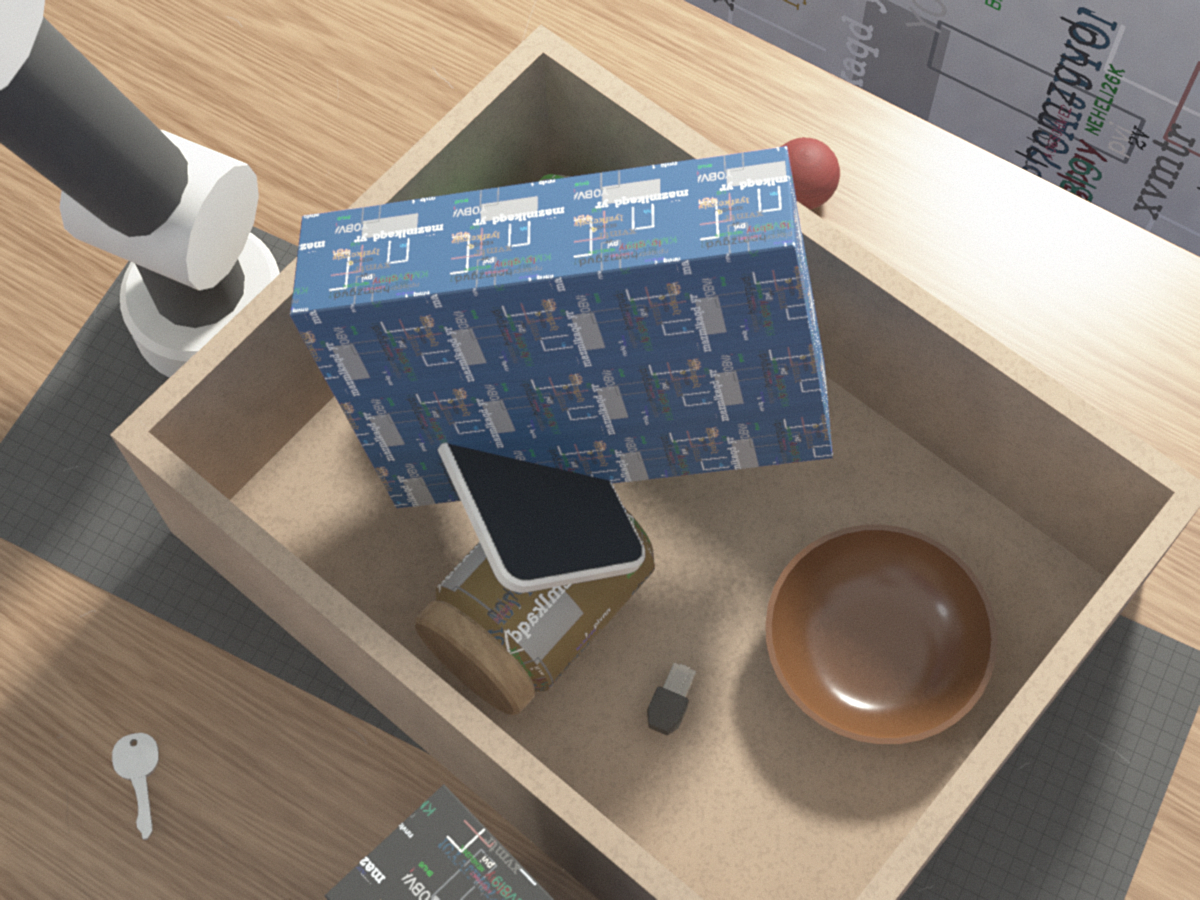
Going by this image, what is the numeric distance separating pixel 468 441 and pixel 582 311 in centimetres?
10.9

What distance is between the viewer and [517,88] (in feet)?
3.022

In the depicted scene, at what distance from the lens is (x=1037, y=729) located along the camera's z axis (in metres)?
0.893

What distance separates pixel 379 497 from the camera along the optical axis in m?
0.947

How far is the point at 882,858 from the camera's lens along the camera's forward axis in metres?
0.866

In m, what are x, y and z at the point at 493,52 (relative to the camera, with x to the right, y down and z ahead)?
(-0.062, -0.233, 1.067)

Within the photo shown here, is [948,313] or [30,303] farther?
[30,303]

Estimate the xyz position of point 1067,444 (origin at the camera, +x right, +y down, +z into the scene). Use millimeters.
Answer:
(218, -3, 849)

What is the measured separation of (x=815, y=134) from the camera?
1.040 meters

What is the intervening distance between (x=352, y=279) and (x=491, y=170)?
0.212 metres

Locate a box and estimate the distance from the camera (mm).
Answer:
(573,324), 765 mm

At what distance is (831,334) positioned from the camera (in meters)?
0.931

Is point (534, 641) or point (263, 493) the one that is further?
point (263, 493)

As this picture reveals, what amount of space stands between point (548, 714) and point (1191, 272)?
1.409ft

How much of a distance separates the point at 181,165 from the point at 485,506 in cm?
21.5

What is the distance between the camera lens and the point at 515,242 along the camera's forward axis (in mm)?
756

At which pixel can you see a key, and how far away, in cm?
[138,772], 88.9 cm

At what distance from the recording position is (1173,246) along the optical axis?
100.5cm

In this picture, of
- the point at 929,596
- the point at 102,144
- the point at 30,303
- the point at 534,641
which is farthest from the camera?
the point at 30,303
